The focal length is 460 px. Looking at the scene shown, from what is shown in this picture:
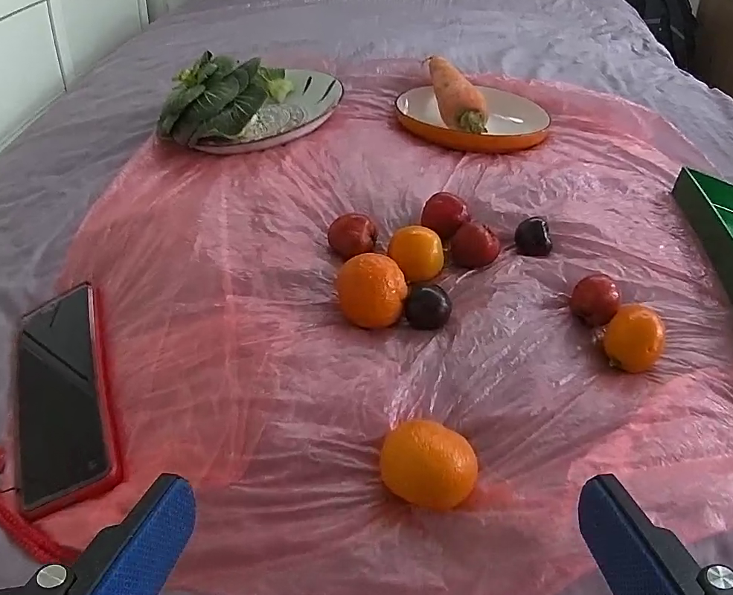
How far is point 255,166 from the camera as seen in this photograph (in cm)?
37.9

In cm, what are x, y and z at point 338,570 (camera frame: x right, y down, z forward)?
(-1.3, 11.3, 16.5)

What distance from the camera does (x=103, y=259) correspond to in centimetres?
30.3

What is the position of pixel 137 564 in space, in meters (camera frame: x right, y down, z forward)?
(-0.048, 0.053, 0.073)

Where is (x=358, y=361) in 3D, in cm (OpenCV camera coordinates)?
(-0.4, 3.4, 24.2)

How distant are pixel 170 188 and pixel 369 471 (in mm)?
289

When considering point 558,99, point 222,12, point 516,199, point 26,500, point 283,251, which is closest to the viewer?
point 26,500

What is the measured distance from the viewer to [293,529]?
7.04 inches

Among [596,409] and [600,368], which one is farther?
[600,368]

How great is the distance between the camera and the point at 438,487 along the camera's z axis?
18.0 centimetres

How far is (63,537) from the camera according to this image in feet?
0.554

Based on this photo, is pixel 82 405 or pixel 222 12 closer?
pixel 82 405

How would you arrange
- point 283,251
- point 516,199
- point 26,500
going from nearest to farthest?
1. point 26,500
2. point 283,251
3. point 516,199

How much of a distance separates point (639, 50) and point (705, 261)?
39.19 inches

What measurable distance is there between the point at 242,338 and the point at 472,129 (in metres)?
0.300

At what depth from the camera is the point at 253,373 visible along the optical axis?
0.763 feet

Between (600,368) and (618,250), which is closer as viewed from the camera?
(600,368)

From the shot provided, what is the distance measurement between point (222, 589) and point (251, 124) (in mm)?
450

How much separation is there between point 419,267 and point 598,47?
0.941 m

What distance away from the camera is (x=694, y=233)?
0.343m

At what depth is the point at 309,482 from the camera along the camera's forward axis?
194 millimetres

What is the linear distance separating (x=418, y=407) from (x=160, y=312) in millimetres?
167

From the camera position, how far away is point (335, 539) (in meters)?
0.175
